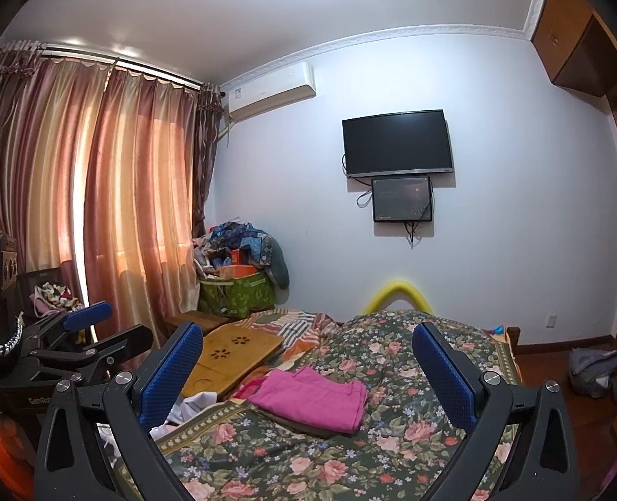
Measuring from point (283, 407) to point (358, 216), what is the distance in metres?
1.467

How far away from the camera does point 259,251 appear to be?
6.141ft

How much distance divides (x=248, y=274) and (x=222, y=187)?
1.009 meters

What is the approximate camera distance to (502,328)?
0.842m

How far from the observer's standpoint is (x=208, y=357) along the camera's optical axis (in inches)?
33.95

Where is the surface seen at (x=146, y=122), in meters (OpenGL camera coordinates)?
(-1.331, 1.068, -1.560)

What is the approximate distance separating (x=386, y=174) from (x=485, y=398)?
167.0 cm

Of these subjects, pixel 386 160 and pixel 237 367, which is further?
pixel 386 160

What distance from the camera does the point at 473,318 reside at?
1434 millimetres

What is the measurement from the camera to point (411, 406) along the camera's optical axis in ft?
1.493

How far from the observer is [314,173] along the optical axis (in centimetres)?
186.0

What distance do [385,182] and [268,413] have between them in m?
1.488

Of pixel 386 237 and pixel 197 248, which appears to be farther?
pixel 197 248

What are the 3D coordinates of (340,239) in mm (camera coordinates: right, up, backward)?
(230, 81, -1830)

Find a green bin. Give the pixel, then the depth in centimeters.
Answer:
(236, 294), 173.1 centimeters

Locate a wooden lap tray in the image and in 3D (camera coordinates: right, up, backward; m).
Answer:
[231, 356], at (-0.297, -0.409, -0.882)

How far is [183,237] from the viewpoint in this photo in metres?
1.912

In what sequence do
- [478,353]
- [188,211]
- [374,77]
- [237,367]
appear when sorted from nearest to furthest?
1. [478,353]
2. [237,367]
3. [374,77]
4. [188,211]

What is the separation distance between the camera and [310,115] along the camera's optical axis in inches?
71.63
